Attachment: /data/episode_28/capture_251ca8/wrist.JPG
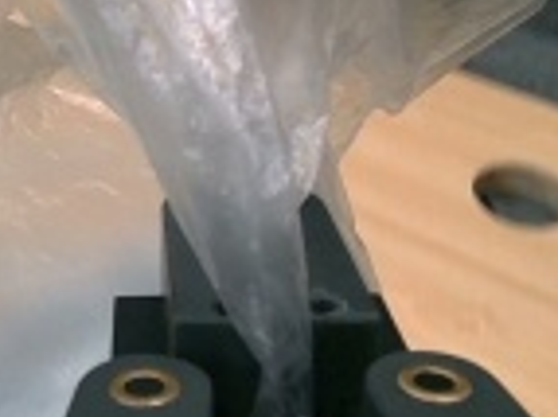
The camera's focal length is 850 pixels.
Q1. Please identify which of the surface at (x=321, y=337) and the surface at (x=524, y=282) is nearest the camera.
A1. surface at (x=321, y=337)

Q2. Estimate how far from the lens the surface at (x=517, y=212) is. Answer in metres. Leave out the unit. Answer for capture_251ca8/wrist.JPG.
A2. 0.442

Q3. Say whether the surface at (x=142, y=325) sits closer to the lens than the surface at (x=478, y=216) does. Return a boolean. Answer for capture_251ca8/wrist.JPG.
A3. true

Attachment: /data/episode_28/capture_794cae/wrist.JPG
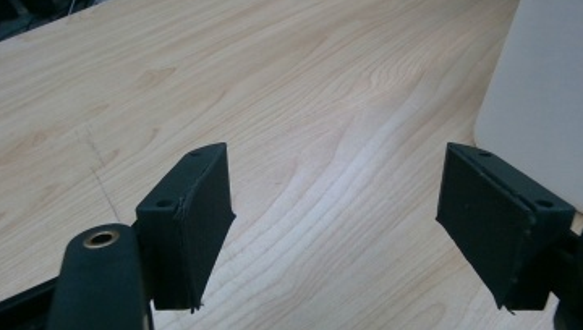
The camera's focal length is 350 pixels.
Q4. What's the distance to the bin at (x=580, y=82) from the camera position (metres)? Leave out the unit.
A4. 0.164

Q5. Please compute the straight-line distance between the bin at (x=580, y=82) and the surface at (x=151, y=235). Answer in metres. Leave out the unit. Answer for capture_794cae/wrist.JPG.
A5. 0.200

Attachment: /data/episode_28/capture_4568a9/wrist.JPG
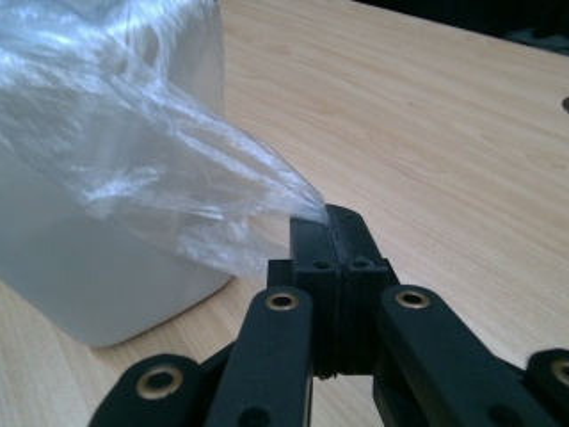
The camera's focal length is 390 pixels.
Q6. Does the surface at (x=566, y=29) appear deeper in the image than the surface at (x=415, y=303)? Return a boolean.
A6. true

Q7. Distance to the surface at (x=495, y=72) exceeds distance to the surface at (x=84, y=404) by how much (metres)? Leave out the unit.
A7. 0.195

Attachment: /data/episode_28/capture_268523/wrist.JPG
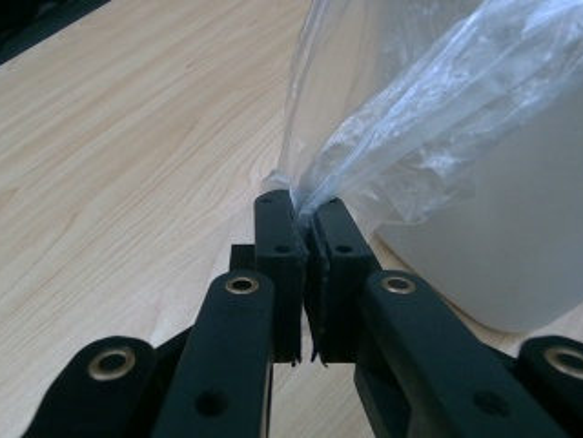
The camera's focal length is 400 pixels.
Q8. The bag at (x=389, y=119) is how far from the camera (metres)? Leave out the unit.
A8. 0.106

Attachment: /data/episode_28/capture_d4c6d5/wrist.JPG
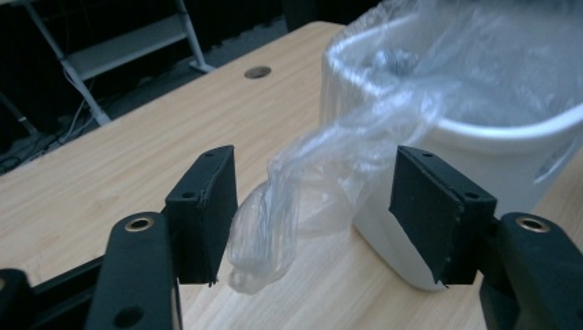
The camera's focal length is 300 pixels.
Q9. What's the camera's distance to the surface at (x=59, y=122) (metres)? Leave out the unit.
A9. 1.835

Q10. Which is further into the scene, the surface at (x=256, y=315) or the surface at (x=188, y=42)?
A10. surface at (x=188, y=42)

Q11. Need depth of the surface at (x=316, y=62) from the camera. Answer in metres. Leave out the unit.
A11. 0.532

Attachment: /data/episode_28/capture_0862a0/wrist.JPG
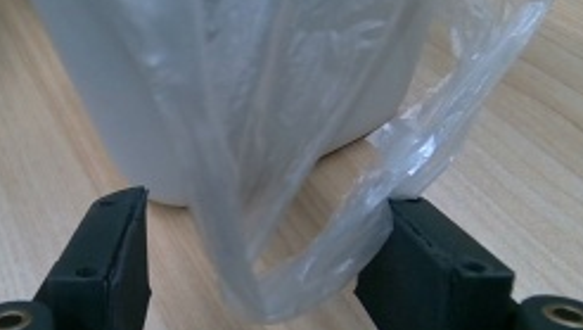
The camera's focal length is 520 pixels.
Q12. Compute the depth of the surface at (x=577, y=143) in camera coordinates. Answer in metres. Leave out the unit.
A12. 0.181

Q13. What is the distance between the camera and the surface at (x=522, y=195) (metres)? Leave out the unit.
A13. 0.168

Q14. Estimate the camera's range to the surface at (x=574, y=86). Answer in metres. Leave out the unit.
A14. 0.197

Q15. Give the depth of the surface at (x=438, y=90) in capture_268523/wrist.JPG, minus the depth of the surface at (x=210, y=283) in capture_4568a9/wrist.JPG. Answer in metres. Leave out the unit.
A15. -0.120

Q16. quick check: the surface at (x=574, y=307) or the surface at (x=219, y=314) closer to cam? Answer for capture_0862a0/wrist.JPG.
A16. surface at (x=574, y=307)

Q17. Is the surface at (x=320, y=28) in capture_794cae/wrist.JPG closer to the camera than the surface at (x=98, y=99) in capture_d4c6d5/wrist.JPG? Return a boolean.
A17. true

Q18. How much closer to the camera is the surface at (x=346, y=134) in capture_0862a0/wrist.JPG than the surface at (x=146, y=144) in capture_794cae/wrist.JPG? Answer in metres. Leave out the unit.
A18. 0.106

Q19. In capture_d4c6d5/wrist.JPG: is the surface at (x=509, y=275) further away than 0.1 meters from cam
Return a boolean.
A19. false

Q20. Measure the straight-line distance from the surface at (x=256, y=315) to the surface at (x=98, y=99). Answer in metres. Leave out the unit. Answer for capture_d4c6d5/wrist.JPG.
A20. 2.193

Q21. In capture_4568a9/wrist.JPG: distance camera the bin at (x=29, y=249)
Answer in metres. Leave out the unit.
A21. 0.150

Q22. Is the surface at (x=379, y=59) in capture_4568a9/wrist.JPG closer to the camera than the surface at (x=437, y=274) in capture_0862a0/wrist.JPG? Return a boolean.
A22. false

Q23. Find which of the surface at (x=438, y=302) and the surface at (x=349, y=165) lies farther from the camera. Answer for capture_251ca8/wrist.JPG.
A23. surface at (x=349, y=165)

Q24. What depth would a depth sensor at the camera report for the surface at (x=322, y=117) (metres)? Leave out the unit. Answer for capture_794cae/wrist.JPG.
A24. 0.272

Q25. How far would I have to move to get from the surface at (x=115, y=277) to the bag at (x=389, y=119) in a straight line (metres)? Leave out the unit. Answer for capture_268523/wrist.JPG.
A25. 0.192

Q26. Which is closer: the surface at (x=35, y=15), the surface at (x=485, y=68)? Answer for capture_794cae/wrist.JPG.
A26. surface at (x=485, y=68)

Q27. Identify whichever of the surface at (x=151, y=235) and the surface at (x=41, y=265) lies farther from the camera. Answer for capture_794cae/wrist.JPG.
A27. surface at (x=41, y=265)

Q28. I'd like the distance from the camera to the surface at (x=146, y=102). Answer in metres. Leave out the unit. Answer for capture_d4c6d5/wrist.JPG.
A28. 1.911

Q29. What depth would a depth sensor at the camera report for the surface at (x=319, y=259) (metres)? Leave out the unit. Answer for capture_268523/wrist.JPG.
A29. 0.088

